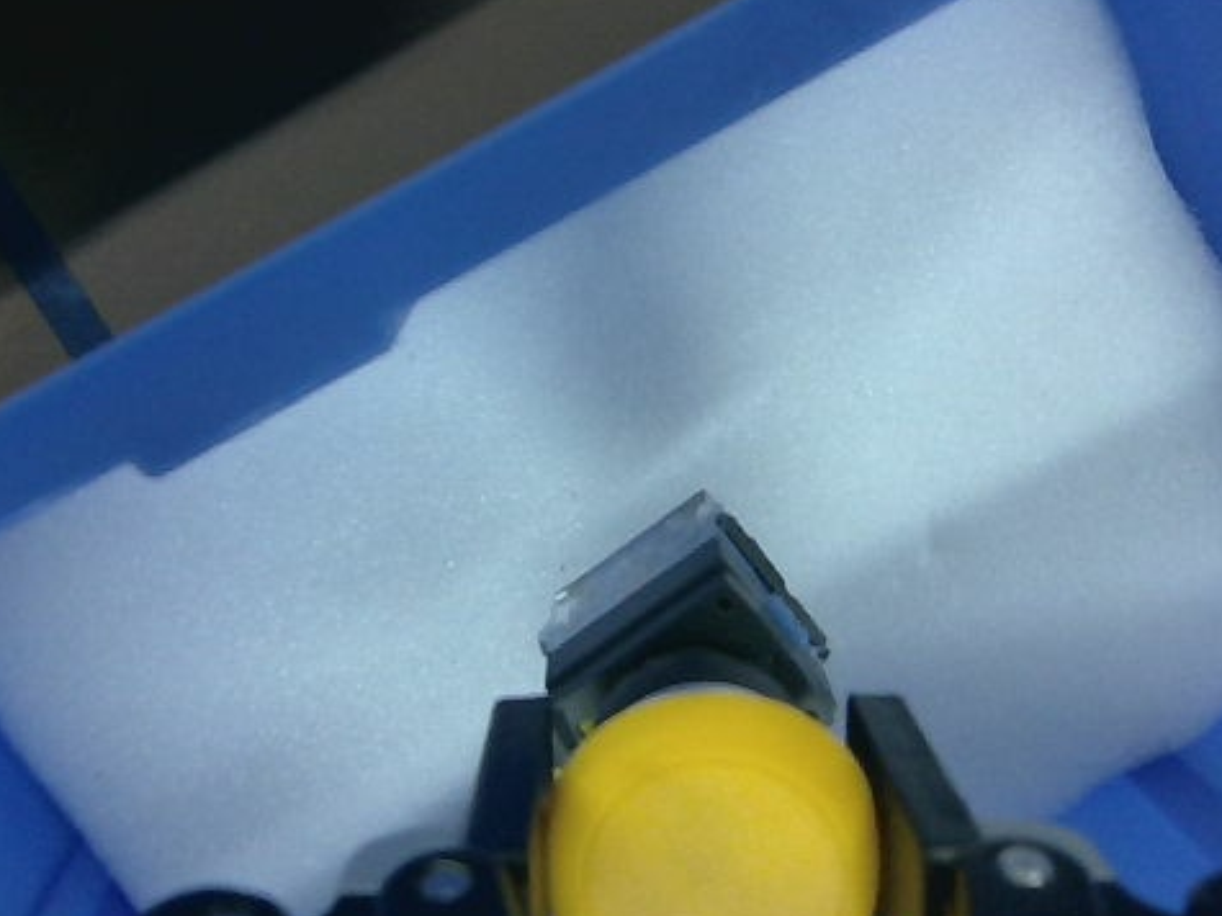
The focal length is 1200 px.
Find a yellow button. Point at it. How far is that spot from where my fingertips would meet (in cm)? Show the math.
Where the fingertips would meet: at (697, 765), depth ≈ 16.0 cm
Yellow button: at (711, 822), depth ≈ 13.4 cm
Ahead = object depth - fingertip depth = 13.4 - 16.0 = -2.6 cm
Right of the fingertips ≈ 0.0 cm
Down from the fingertips ≈ -0.3 cm
Total distance = √(ahead² + right² + down²) = √((-2.6)² + 0.0² + (-0.3)²) = 2.6 cm
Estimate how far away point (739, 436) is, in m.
0.24
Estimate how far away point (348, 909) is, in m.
0.12
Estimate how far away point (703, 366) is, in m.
0.24
